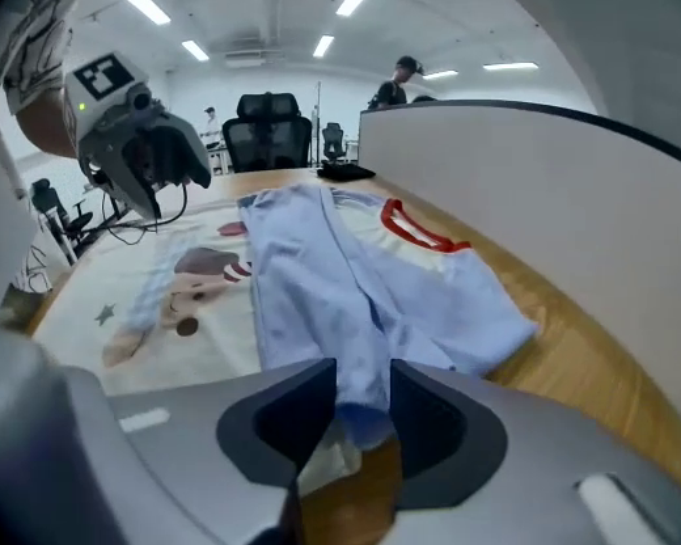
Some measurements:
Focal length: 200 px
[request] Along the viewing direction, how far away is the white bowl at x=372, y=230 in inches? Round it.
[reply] No white bowl in view, so I can't say.
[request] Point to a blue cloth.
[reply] x=308, y=265
